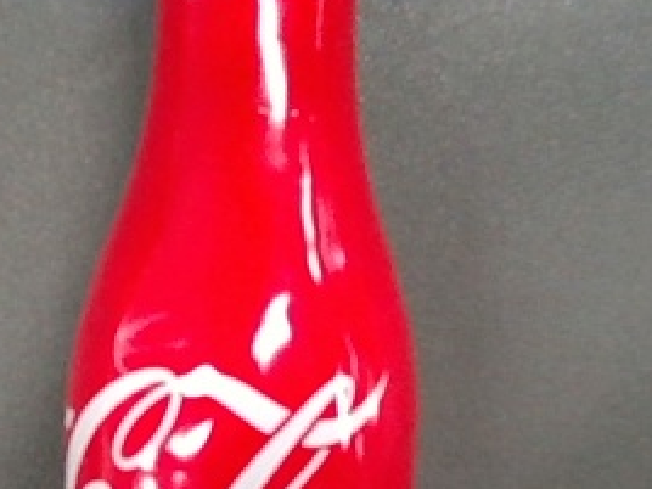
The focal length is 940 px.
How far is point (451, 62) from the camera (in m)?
0.156
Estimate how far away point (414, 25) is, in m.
0.154
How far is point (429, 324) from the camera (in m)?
0.163
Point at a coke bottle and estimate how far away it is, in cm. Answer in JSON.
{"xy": [239, 419], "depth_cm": 11.3}
